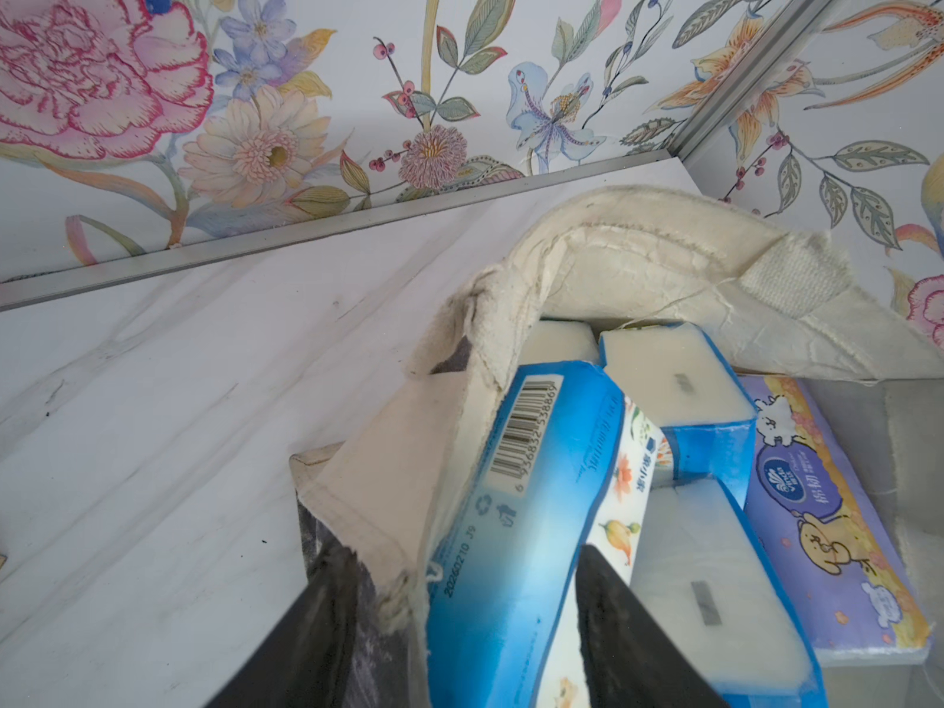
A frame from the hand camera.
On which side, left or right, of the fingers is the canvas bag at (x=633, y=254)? Right.
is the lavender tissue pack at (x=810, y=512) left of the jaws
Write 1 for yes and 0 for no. 0
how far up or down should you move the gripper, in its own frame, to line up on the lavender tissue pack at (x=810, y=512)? Down: 7.8 cm.
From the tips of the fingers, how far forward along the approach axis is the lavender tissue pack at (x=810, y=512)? 8.6 cm.
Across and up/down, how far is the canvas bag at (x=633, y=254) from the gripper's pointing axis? Right: 8.7 cm / up: 3.3 cm.
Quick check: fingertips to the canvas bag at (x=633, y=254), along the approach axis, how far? 14.6 cm.
